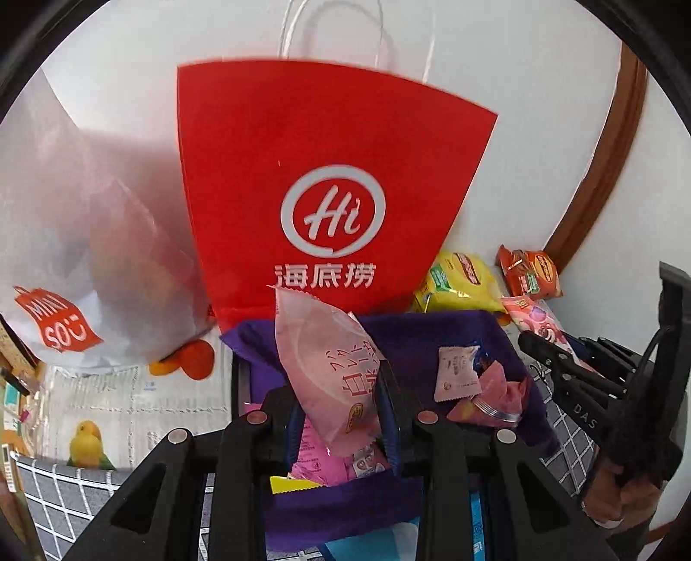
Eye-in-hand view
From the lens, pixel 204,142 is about 12.9 cm away.
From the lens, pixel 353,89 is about 12.7 cm away.
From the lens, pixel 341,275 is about 25.1 cm away.
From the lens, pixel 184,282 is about 23.6 cm away.
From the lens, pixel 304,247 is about 21.8 cm away.
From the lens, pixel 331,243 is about 22.1 cm away.
